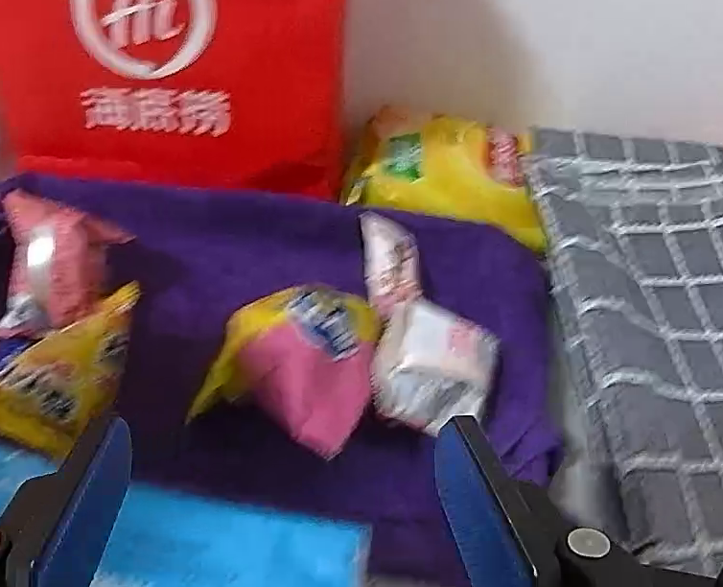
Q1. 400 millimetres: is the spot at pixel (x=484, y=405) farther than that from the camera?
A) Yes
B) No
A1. B

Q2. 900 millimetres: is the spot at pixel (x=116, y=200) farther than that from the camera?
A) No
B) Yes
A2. A

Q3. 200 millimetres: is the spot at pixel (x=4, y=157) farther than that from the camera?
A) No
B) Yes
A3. B

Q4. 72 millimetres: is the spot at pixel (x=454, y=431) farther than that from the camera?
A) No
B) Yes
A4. B

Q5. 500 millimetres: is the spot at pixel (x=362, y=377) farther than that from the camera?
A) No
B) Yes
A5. A

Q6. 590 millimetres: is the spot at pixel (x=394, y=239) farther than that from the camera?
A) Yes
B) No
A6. B

